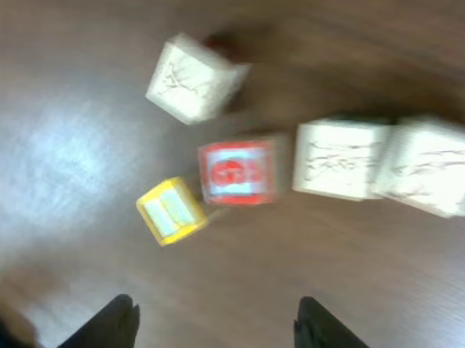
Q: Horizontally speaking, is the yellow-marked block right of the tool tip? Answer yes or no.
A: No.
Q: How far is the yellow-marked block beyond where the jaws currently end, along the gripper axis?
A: Roughly 4.4 inches.
